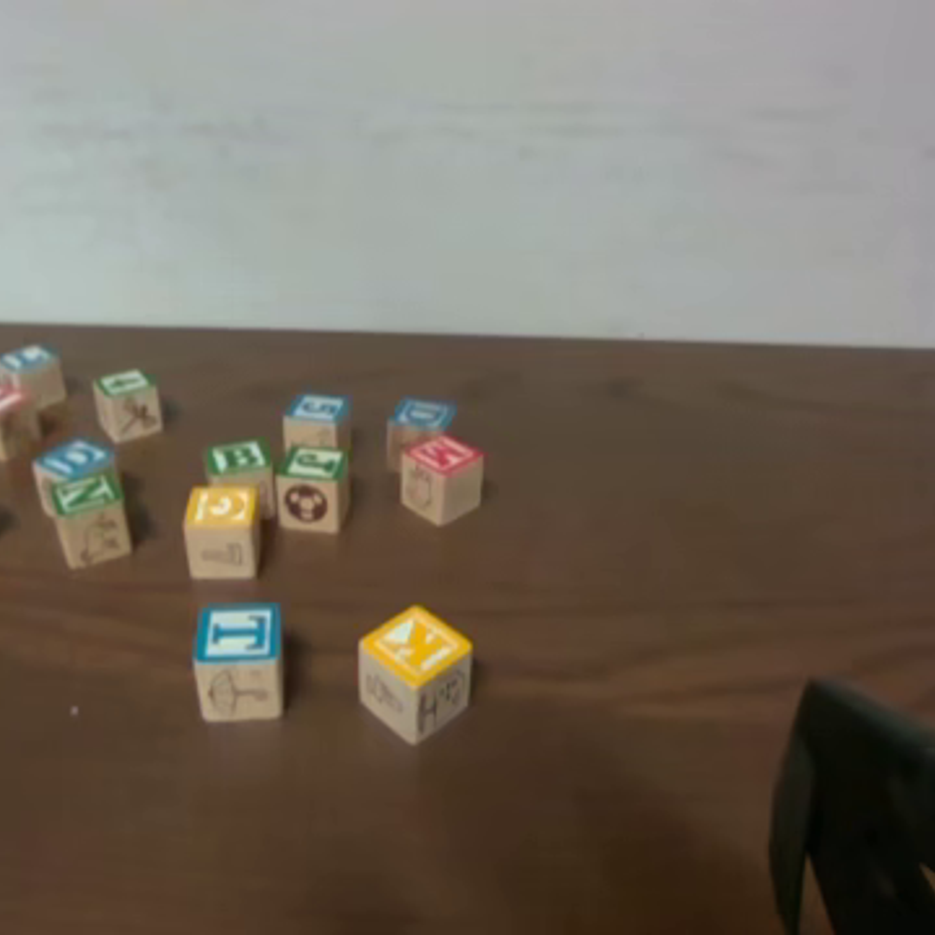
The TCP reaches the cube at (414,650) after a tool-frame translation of 2.4 centimeters to the right, 11.4 centimeters down and 17.4 centimeters forward.
